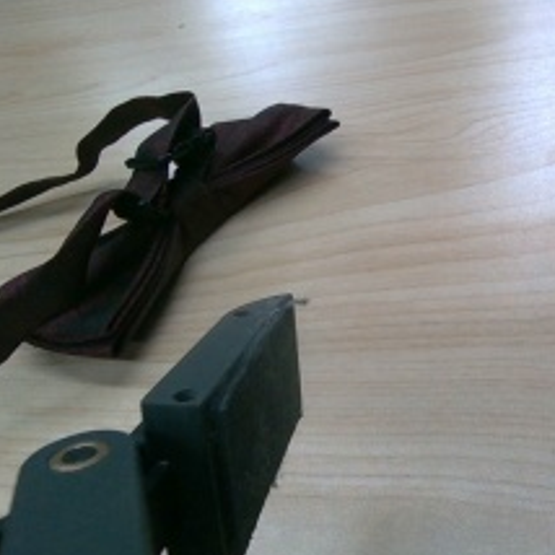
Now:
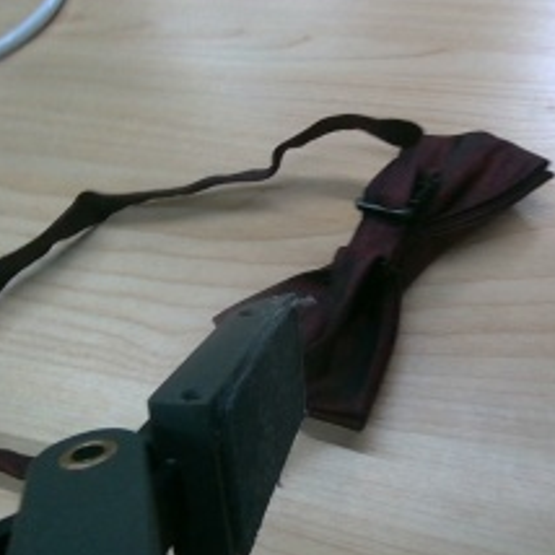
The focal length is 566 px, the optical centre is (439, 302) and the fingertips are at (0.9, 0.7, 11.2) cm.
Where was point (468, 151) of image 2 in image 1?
[259, 119]
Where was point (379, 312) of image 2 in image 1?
[146, 251]
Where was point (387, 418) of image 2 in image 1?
[158, 353]
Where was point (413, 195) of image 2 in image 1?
[176, 146]
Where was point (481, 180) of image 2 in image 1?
[270, 140]
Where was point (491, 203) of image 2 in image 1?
[271, 153]
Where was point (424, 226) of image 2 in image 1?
[203, 181]
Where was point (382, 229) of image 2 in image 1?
[149, 180]
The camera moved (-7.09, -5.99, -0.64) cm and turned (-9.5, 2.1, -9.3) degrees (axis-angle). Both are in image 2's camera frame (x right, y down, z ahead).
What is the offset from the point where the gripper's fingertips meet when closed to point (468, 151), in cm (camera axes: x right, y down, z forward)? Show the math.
Same point in image 1: (259, 119)
Lens distortion: small
Corrected for the turn = (259, 119) rotated by (9.5, -2.1, 9.3) degrees = (264, -26)
Parallax in x = 264 - 468 = -204 px
Pixels from centre = 264 - 439 = -175 px
Depth = (focal length * move right - pixels from centre * move ahead) / parallax = (566 * (-7.09) - (-175) * (-0.64)) / (-204) = (-4012.94 - 112) / (-204) = -4124.94 / (-204) = 20.2 cm
Right of the camera = (x - centre x) * depth / focal length = (468 - 439) * 20.2 / 566 = 1.0 cm
Down from the camera = (y - centre y) * depth / focal length = (151 - 302) * 20.2 / 566 = -5.4 cm
From the fingertips = (right, down, depth) - fingertips = (1.0, -5.4, 20.2) - (0.9, 0.7, 11.2) = (0.1, -6.1, 9.0) cm
If I closed now, would that point be between the fingertips? no
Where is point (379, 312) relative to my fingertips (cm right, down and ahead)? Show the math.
Same point in image 1: (146, 251)
Lens distortion: small
Corrected for the turn = (146, 251) rotated by (9.5, -2.1, 9.3) degrees = (128, 100)
Parallax in x = 128 - 379 = -251 px
Pixels from centre = 128 - 439 = -311 px
Depth = (focal length * move right - pixels from centre * move ahead) / parallax = (566 * (-7.09) - (-311) * (-0.64)) / (-251) = (-4012.94 - 199.04) / (-251) = -4211.98 / (-251) = 16.8 cm
Right of the camera = (x - centre x) * depth / focal length = (379 - 439) * 16.8 / 566 = -1.8 cm
Down from the camera = (y - centre y) * depth / focal length = (312 - 302) * 16.8 / 566 = 0.3 cm
From the fingertips = (right, down, depth) - fingertips = (-1.8, 0.3, 16.8) - (0.9, 0.7, 11.2) = (-2.7, -0.4, 5.6) cm
If I closed now, would that point be between the fingertips? no
